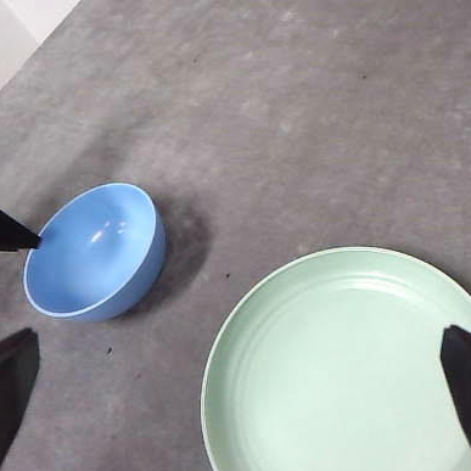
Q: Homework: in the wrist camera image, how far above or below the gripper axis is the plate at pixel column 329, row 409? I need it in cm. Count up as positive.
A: -18.3
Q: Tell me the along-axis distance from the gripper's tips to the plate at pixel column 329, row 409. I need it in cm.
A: 18.9
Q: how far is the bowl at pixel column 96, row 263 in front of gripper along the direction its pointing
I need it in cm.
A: 36.4
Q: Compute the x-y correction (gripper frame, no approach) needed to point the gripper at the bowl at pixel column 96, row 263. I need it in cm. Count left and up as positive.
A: (13.6, -16.2)
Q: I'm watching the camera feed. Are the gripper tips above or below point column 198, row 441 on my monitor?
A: above
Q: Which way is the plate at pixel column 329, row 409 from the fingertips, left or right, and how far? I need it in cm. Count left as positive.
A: -5.9
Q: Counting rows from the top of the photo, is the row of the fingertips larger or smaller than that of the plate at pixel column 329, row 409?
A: smaller
